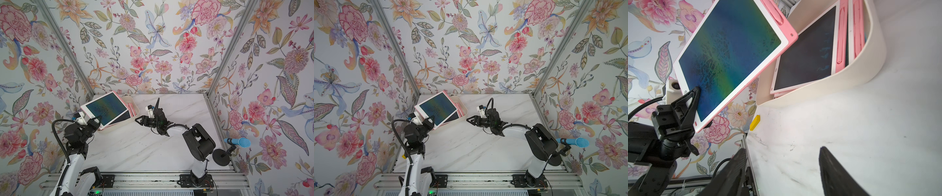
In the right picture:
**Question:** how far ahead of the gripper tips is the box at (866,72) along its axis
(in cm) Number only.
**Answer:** 9.3

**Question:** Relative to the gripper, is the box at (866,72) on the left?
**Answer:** no

